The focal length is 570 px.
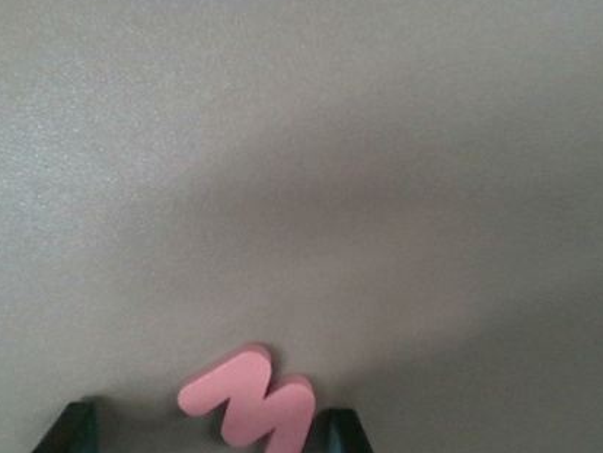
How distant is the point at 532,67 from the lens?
14.6 cm

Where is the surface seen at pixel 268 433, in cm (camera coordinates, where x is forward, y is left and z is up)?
(15.1, 0.9, -5.6)

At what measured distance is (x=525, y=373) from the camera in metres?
0.154

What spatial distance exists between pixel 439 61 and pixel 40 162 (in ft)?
0.351

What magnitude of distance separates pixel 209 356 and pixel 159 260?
29 mm

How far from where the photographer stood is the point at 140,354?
151mm

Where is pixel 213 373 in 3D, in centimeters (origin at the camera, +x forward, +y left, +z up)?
(14.5, 2.3, -3.8)

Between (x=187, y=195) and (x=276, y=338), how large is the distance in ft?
0.147

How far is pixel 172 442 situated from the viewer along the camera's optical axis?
0.153 metres

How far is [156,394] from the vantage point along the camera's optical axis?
15.2 cm

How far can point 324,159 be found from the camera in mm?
147

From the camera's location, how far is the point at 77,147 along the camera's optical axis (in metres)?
0.145

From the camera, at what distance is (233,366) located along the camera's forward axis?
144 mm

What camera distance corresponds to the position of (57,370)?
0.150 m

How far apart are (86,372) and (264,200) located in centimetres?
6.8

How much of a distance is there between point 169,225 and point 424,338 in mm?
74

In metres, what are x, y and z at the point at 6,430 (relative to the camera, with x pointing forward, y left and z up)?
(0.152, 0.083, -0.058)

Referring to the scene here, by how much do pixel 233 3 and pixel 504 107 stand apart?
74 millimetres
